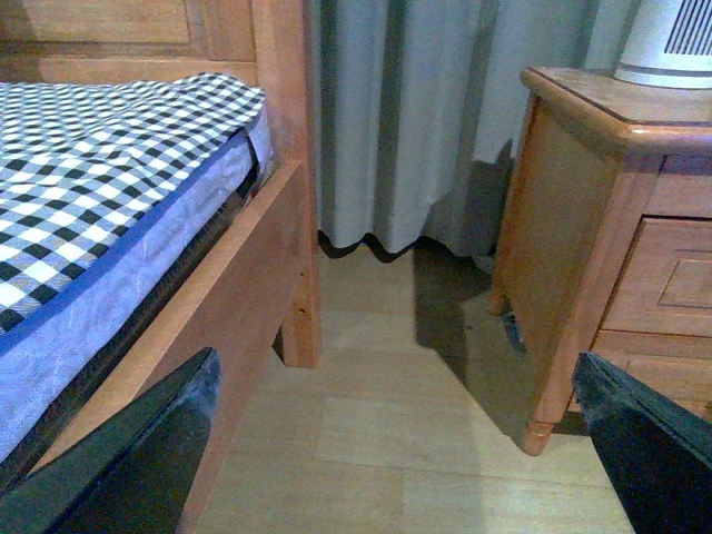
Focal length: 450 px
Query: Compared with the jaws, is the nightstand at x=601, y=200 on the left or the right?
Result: right
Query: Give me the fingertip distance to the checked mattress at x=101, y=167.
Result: ~270 mm
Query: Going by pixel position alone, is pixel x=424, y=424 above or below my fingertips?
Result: below
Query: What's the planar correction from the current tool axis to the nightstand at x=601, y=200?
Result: 246 mm to the right / 94 mm down
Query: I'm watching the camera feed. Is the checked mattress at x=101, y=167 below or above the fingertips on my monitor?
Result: above
